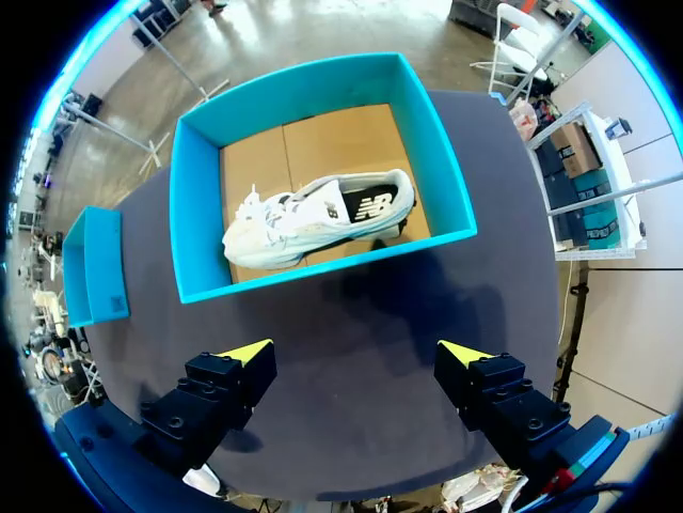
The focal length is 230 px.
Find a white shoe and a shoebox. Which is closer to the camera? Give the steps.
White shoe: at (308, 220), depth ~ 25.4 cm
Shoebox: at (320, 128), depth ~ 35.9 cm
Depths: 25.4 < 35.9
Answer: white shoe
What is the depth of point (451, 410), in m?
0.362
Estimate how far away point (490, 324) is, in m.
0.364
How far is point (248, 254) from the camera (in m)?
0.295
